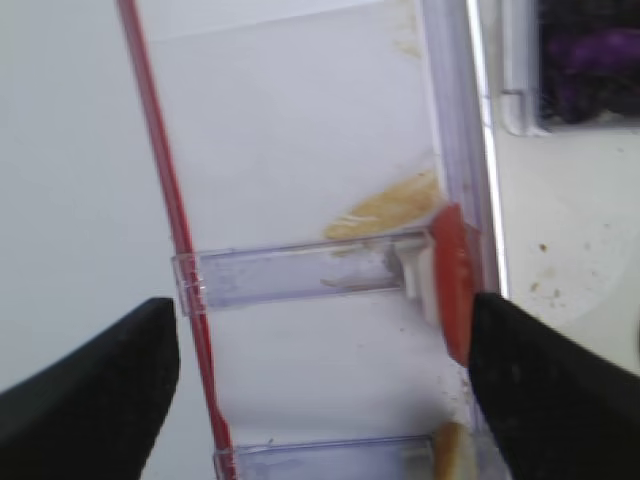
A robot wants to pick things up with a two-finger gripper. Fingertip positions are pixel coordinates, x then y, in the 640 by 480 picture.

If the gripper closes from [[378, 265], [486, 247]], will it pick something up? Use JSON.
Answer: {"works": true}

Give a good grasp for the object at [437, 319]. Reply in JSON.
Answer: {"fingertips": [[378, 272], [478, 277]]}

